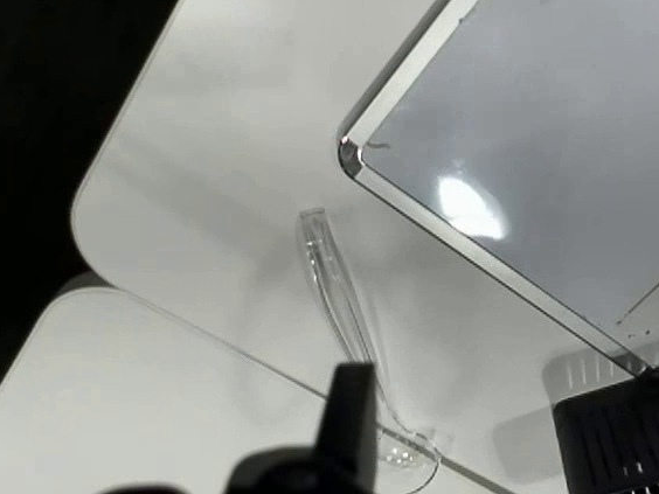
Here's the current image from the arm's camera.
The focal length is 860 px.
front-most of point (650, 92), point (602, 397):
Point (650, 92).
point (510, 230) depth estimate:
55 cm.
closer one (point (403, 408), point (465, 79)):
Point (465, 79).
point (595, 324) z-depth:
58 cm.
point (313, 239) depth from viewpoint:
57 cm.
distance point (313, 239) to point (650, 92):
23 cm.
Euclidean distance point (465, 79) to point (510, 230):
10 cm.
